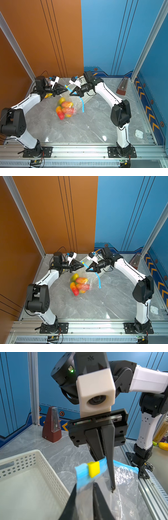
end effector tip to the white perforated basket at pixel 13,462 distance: 38.5 centimeters
